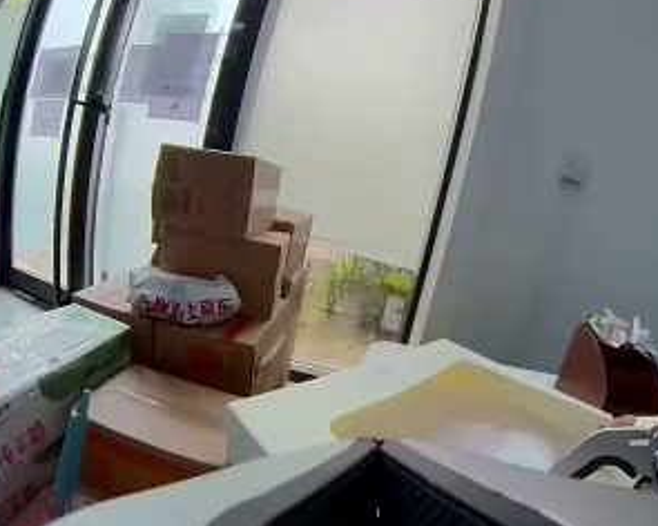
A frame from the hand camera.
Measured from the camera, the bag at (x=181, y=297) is 64.3 centimeters away.
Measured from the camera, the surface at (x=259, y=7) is 125.1 centimeters away.
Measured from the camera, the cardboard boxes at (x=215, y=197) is 68.3 centimeters away.
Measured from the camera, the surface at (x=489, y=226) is 99.0 centimeters away.
